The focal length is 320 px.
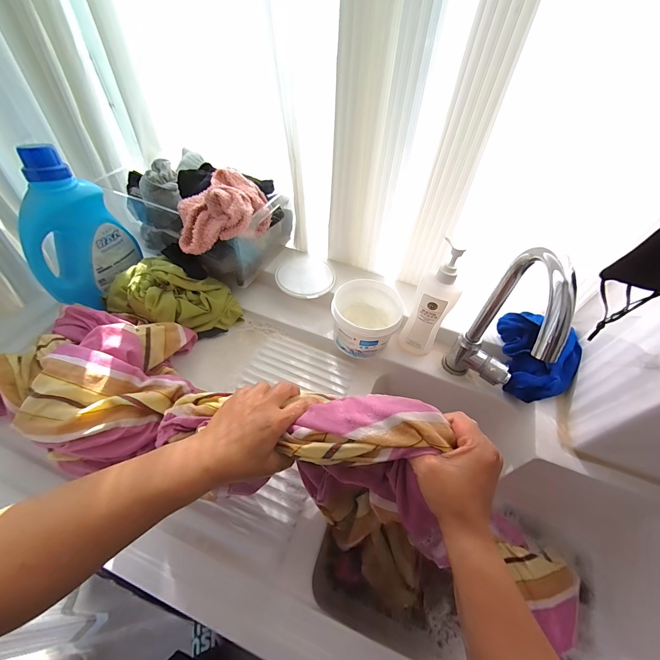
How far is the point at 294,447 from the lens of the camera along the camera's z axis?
33.3 centimetres

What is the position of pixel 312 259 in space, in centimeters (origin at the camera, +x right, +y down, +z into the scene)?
(-4.0, -16.3, 73.4)

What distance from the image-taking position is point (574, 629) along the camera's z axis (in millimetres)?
472

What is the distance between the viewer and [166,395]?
0.459 meters

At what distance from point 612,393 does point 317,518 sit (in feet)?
1.478

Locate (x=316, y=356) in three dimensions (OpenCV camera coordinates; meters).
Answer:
(-0.026, 0.052, 0.628)

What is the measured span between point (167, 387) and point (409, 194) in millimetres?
500

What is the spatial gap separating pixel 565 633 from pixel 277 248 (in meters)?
0.827

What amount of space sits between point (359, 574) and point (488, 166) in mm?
690

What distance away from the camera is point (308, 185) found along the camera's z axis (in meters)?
0.614

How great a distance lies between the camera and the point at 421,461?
11.44 inches

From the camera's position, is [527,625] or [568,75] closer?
[527,625]

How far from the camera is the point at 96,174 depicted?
2.248ft

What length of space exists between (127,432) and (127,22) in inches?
27.07

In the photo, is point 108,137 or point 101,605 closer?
point 108,137

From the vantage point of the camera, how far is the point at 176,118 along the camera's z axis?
713 mm

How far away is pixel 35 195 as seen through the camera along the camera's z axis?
1.652ft

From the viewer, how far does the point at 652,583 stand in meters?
0.460

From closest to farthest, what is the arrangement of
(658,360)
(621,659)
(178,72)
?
1. (658,360)
2. (621,659)
3. (178,72)

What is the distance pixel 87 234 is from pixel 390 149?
55.3 centimetres

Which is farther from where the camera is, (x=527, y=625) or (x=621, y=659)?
(x=621, y=659)

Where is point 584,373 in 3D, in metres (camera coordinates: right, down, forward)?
(0.418, 0.072, 0.519)

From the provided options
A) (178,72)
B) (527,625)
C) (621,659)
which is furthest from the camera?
(178,72)
